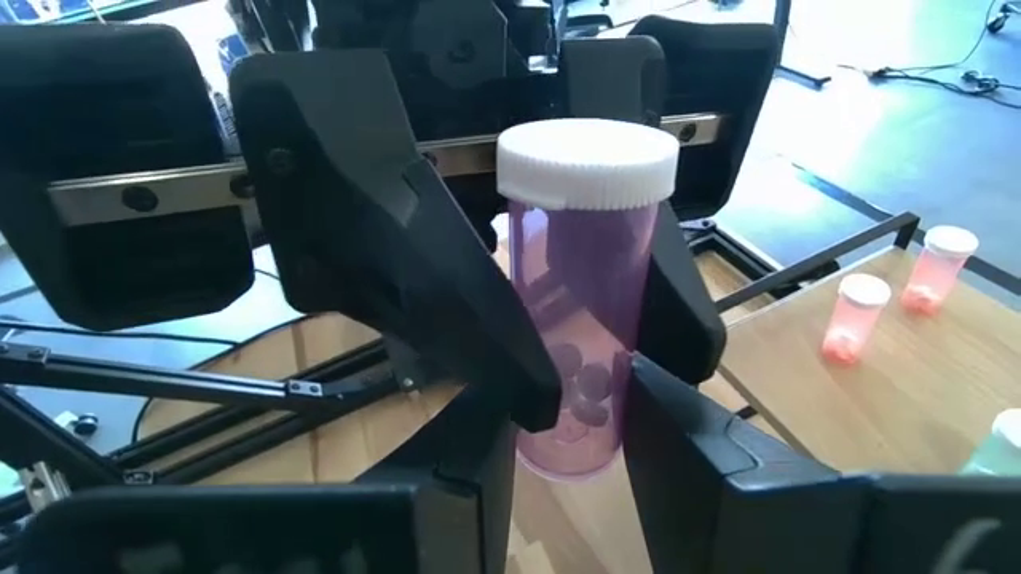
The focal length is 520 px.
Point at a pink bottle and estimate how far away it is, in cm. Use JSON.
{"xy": [951, 241], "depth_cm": 33.3}
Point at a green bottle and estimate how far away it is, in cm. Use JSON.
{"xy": [994, 461], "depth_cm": 25.0}
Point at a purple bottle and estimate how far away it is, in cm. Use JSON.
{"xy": [586, 169], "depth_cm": 7.1}
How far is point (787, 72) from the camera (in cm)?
287.9
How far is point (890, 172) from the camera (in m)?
2.082
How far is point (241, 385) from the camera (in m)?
0.498
